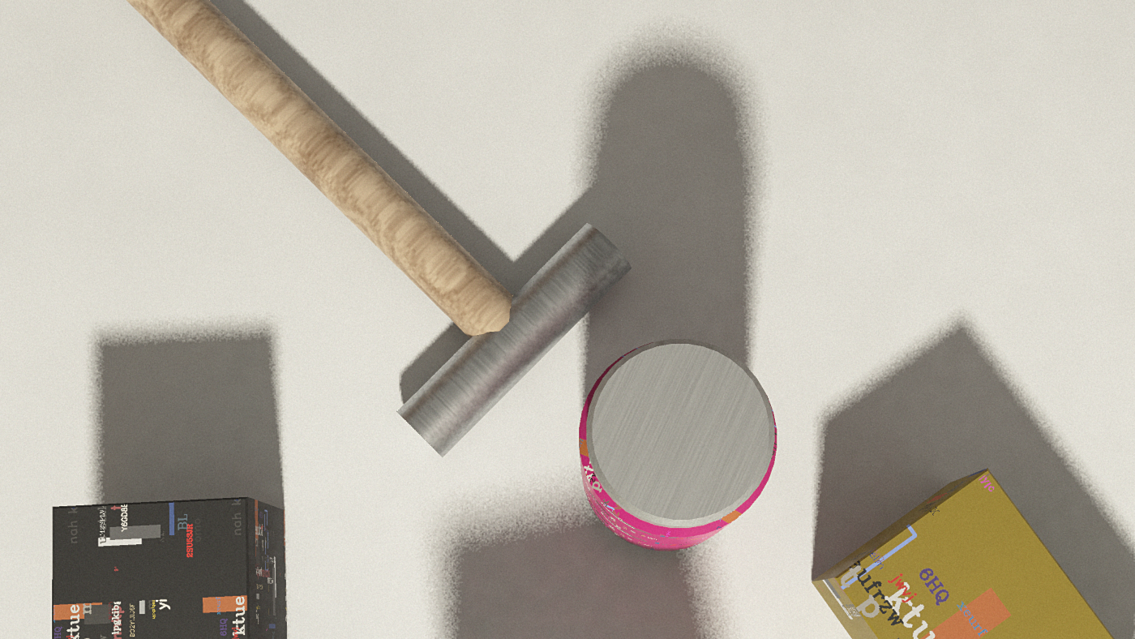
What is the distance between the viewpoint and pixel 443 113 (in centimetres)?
73.4

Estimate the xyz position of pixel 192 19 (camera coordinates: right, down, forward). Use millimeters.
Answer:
(-157, -126, 716)

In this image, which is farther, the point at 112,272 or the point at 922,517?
the point at 112,272

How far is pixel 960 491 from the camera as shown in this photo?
2.076ft

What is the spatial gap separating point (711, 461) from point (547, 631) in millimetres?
163

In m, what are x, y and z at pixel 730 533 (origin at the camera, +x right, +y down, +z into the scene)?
(0.067, 0.088, 0.701)

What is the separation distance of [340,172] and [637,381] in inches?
7.69

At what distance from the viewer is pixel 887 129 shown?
72.9 centimetres

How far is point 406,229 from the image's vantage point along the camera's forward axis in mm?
699

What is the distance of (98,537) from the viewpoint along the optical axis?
0.627 m

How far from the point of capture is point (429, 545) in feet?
2.303

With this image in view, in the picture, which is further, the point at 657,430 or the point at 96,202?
the point at 96,202

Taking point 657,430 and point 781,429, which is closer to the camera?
point 657,430

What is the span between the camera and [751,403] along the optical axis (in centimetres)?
56.8

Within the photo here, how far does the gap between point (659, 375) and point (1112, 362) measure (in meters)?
0.241

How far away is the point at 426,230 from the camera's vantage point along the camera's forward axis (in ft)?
2.297

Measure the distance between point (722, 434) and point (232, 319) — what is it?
0.249 meters

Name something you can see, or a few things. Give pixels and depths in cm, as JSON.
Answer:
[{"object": "jar", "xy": [675, 443], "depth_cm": 56.6}]
